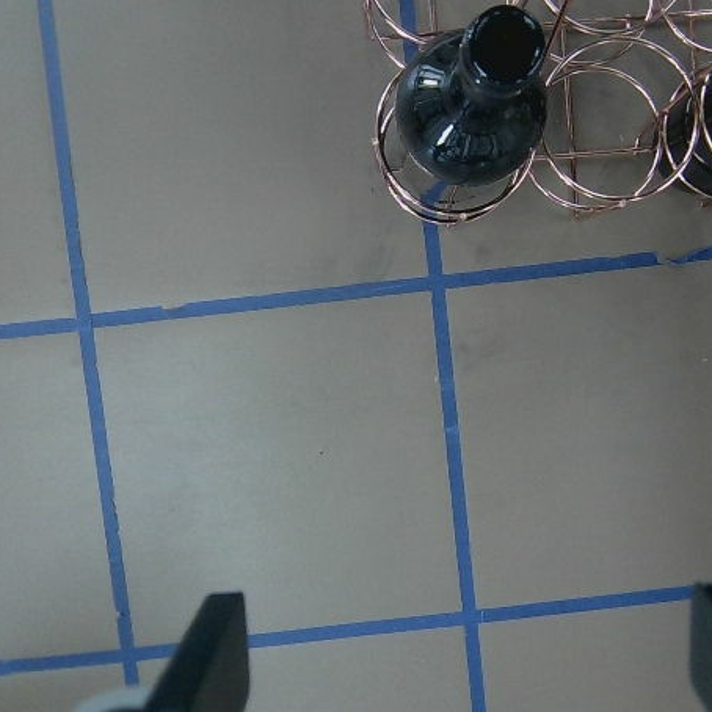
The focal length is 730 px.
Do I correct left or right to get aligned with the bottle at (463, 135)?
Right.
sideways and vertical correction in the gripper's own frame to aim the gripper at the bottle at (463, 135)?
Right: 0.4 in, up: 5.0 in.
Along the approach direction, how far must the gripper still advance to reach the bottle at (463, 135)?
6.8 in.
